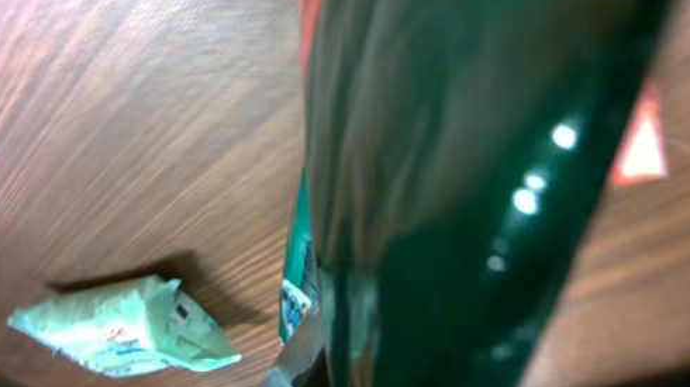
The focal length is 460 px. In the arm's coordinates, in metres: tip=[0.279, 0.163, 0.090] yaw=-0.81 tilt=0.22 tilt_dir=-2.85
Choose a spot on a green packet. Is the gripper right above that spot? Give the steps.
Green packet: at (130, 328)
Going straight down, the gripper lands at: (413, 84)
Offset right in the picture ≈ -0.142 m
Offset up in the picture ≈ -0.135 m
Picture right, in the arm's axes = (cos(yaw), sin(yaw)) = (cos(-0.81), sin(-0.81)) = (0.689, -0.724)
Picture up, in the arm's axes = (-sin(yaw), cos(yaw)) = (0.724, 0.689)
Move = offset right × picture right + offset up × picture up = -0.142 × (0.689, -0.724) + (-0.135) × (0.724, 0.689) = (-0.196, 0.010) m
New position = tip + move = (0.279, 0.163) + (-0.196, 0.010) = (0.083, 0.173) m
Length of the move = √((-0.196)² + 0.010²) = 0.196 m
Lined up (within 0.02 m)? 0.196 ≥ 0.02, so no
